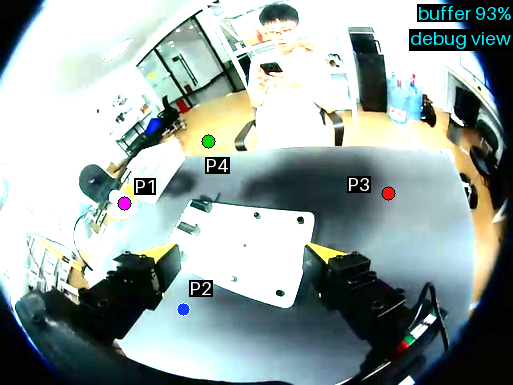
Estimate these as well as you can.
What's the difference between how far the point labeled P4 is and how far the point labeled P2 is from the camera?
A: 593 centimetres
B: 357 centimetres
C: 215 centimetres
C
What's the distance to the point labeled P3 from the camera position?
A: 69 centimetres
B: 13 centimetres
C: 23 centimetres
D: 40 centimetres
C
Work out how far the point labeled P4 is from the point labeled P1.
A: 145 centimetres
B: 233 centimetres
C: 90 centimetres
B
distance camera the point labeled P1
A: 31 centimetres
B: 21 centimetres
B
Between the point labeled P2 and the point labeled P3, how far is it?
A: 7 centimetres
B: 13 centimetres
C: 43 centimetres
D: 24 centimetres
C
